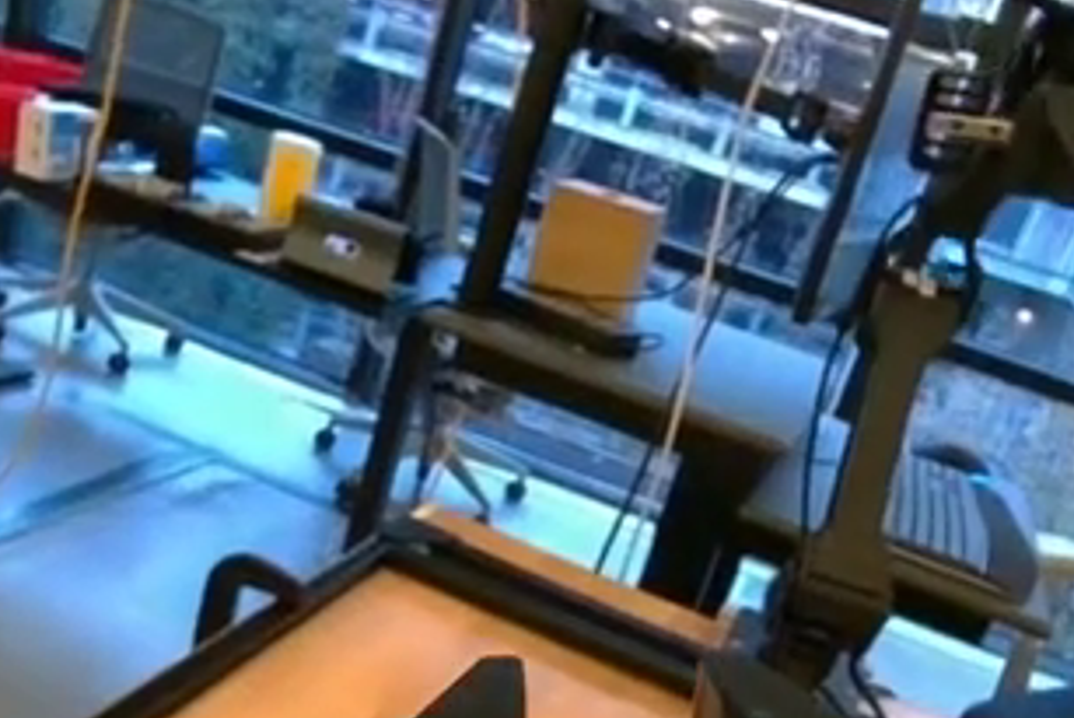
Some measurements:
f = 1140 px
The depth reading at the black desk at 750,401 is 133 cm.
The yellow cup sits 223 cm from the camera.
